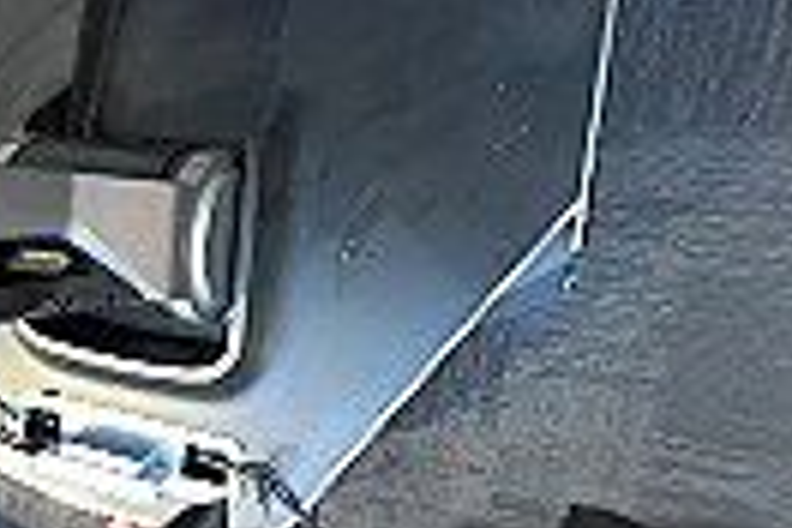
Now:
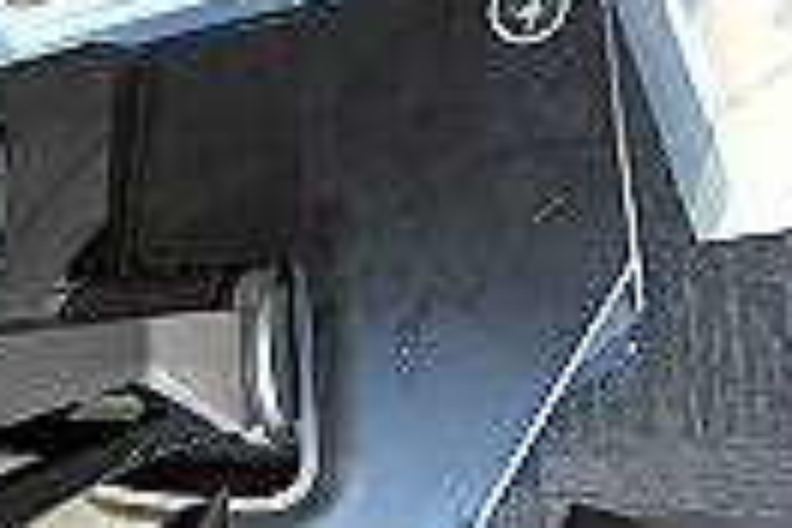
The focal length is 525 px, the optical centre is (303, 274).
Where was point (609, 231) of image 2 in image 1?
[565, 167]
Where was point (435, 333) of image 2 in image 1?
[377, 242]
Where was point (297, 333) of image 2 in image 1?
[241, 219]
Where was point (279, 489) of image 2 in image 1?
[202, 363]
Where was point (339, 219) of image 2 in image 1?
[304, 112]
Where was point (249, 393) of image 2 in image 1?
[179, 267]
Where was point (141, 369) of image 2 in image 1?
[65, 221]
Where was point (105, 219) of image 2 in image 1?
[71, 75]
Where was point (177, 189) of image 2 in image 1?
[150, 56]
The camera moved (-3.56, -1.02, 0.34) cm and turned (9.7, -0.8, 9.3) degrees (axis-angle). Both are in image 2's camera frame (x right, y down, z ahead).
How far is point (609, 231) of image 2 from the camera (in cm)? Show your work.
Match in image 1: (565, 167)
Lens distortion: small
Corrected for the turn = (565, 167) rotated by (-9.7, 0.8, -9.3) degrees = (554, 216)
Parallax in x = 554 - 609 = -55 px
Pixels from centre = 554 - 303 = 251 px
Depth = (focal length × move right - pixels from centre × move ahead) / parallax = (525 × (-3.56) - 251 × 0.34) / (-55) = (-1869 - 85.34) / (-55) = -1954.34 / (-55) = 35.5 cm
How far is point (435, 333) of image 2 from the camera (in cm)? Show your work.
Match in image 1: (377, 242)
Lens distortion: small
Corrected for the turn = (377, 242) rotated by (-9.7, 0.8, -9.3) degrees = (386, 319)
Parallax in x = 386 - 435 = -49 px
Pixels from centre = 386 - 303 = 83 px
Depth = (focal length × move right - pixels from centre × move ahead) / parallax = (525 × (-3.56) - 83 × 0.34) / (-49) = (-1869 - 28.22) / (-49) = -1897.22 / (-49) = 38.7 cm
